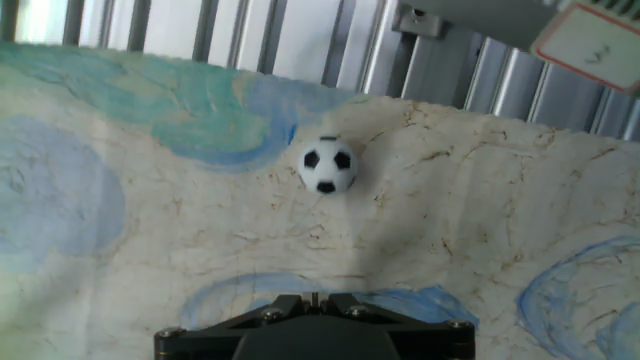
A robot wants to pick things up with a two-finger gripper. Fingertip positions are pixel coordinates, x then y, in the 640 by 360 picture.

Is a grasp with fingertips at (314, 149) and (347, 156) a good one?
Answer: No

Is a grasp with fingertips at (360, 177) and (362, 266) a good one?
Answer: No

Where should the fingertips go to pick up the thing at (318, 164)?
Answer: [[283, 154], [374, 170]]

